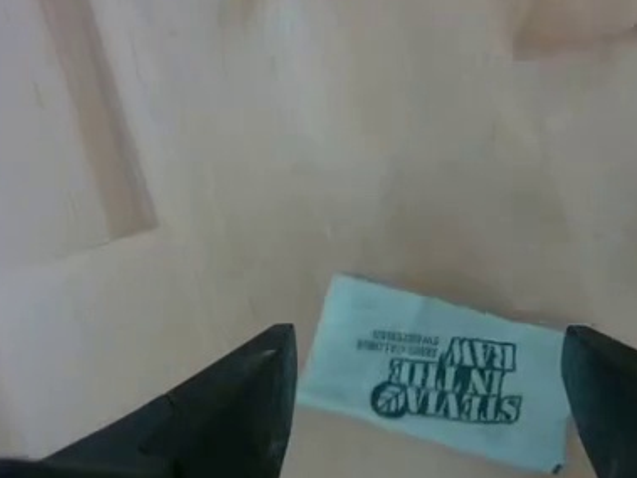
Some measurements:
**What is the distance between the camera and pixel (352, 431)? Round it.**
I'd say 12cm.

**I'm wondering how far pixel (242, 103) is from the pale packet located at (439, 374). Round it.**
Around 7cm.

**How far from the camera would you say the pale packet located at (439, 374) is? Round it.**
It's roughly 12cm from the lens.

